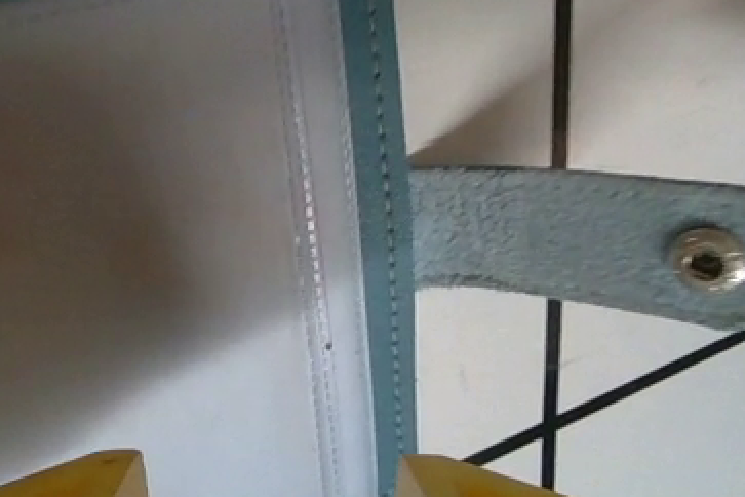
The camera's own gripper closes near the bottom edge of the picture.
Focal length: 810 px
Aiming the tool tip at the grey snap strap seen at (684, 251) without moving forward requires 0.059 m right and 0.014 m up.
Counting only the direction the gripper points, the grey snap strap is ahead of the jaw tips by 0.031 m.
